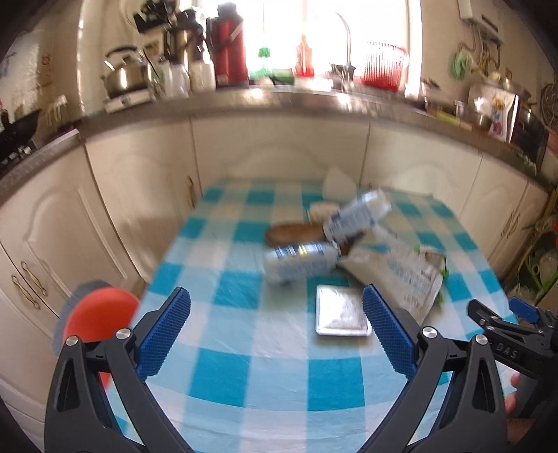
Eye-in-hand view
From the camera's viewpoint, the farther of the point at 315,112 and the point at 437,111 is the point at 437,111.
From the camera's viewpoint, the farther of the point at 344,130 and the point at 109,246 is the point at 109,246.
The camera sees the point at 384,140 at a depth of 41.8 centimetres.
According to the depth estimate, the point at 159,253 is 70.5 centimetres from the camera.
